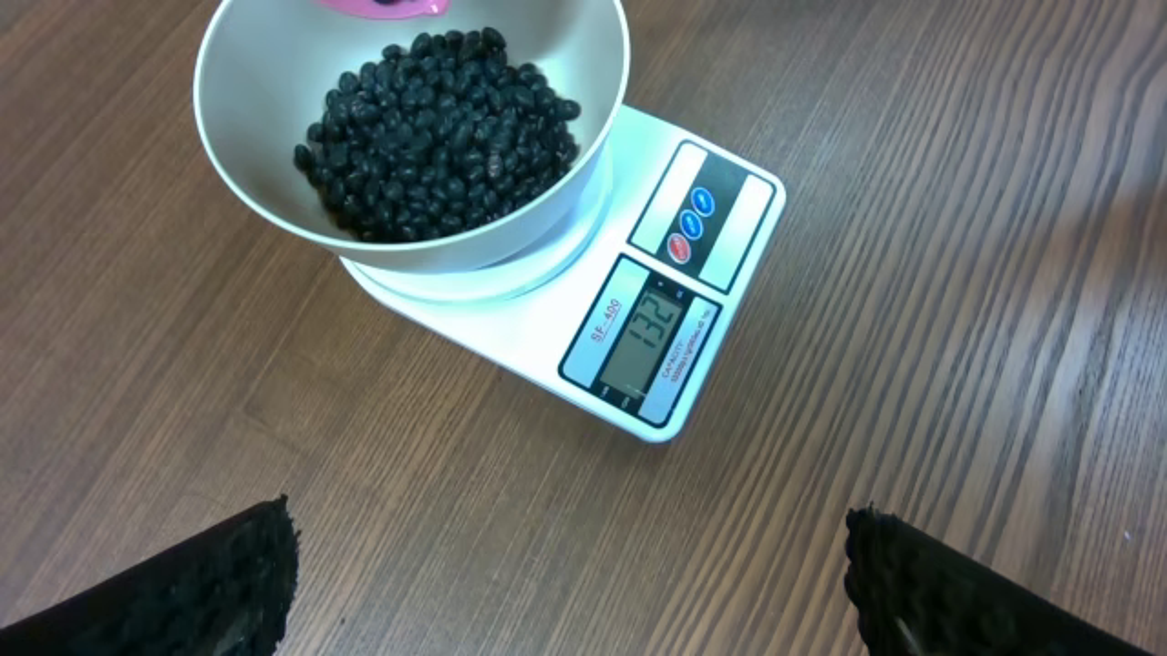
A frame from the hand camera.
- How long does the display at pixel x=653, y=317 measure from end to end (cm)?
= 5.0
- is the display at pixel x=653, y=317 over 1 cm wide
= Yep.
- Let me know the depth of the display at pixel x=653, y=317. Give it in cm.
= 28.1
